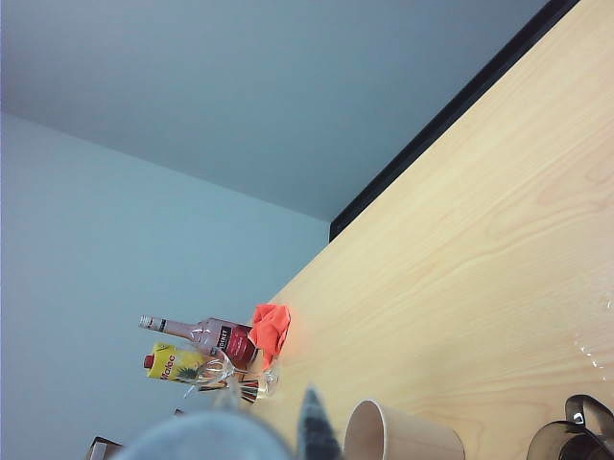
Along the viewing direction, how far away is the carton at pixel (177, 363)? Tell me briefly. Roughly 1.03 m from the viewpoint.
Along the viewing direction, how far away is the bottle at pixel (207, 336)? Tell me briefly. Depth: 1.04 m.
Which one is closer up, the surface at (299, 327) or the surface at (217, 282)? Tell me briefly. The surface at (299, 327), I think.
